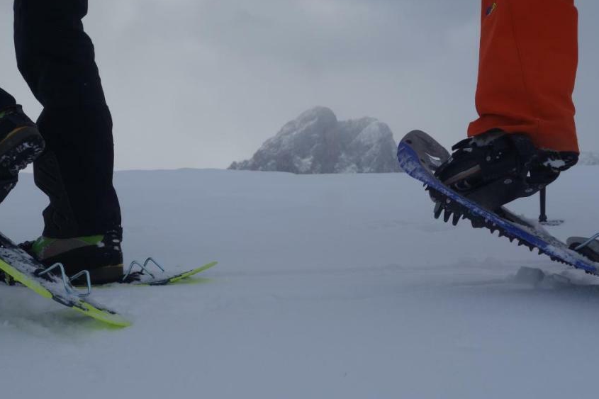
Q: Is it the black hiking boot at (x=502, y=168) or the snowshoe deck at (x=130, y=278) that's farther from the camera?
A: The snowshoe deck.
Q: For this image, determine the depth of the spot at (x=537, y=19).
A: 138.1 cm.
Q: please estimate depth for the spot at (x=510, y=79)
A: 138.3 cm.
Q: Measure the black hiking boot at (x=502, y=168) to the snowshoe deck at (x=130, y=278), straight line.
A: 83.2 cm.
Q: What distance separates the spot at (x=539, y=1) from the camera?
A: 138.4 cm.
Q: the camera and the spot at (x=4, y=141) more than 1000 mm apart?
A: Yes.
